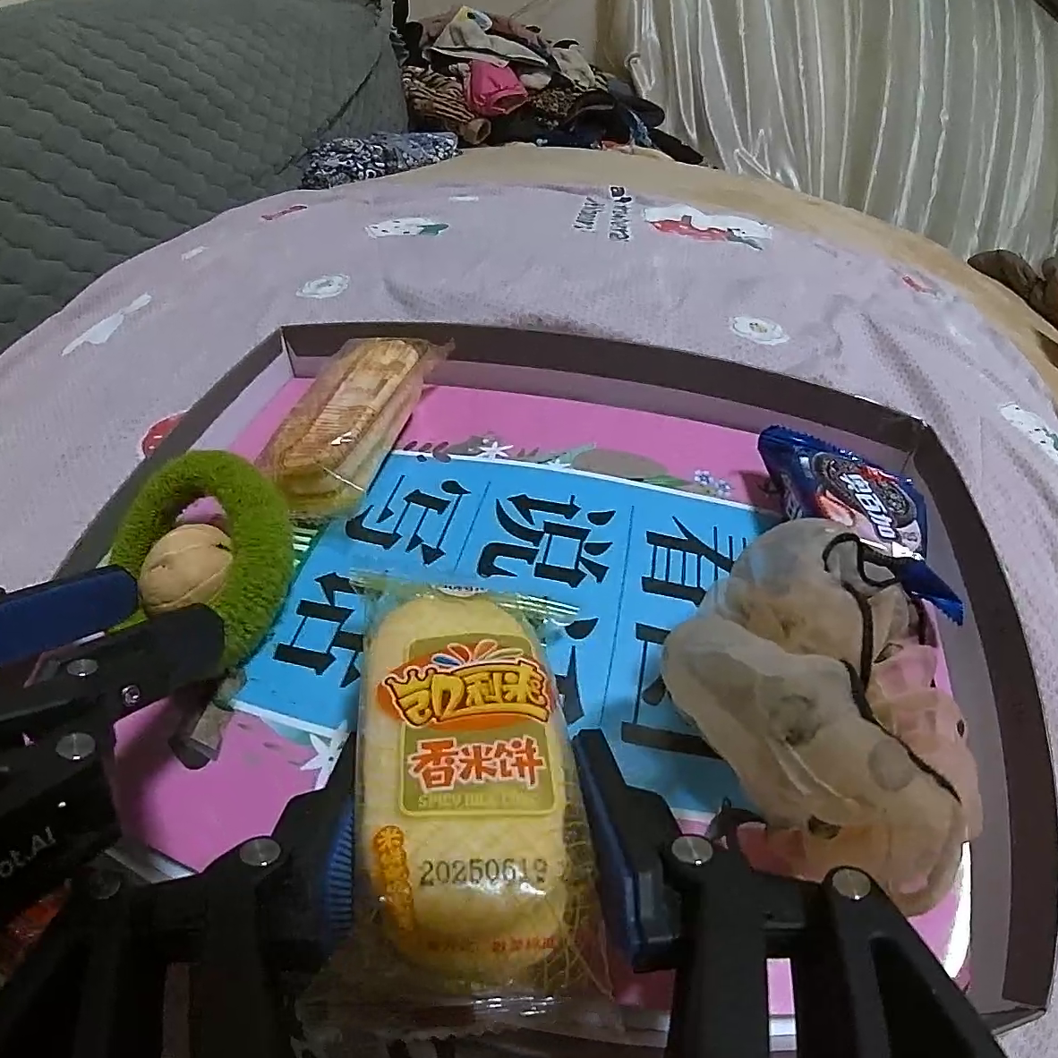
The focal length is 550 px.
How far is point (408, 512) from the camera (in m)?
0.19
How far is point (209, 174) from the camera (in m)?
0.59
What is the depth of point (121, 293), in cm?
37.9
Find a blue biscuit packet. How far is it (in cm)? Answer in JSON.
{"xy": [825, 481], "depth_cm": 15.4}
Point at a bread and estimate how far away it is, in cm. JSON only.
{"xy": [463, 731], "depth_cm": 9.9}
